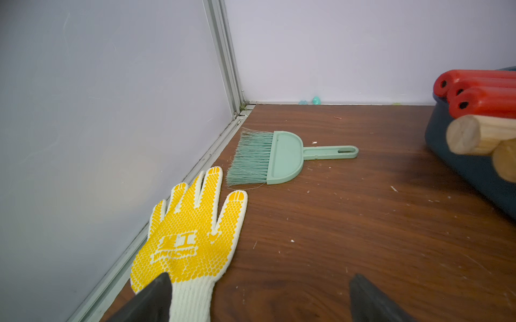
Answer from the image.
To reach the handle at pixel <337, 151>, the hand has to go right.
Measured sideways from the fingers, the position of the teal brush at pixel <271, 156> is 2.1 cm right.
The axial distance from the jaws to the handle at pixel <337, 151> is 21.0 cm.
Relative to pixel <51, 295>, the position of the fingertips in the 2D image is higher.
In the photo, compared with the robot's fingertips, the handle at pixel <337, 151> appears higher.
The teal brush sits 29.3 cm from the camera.
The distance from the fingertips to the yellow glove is 13.7 cm.
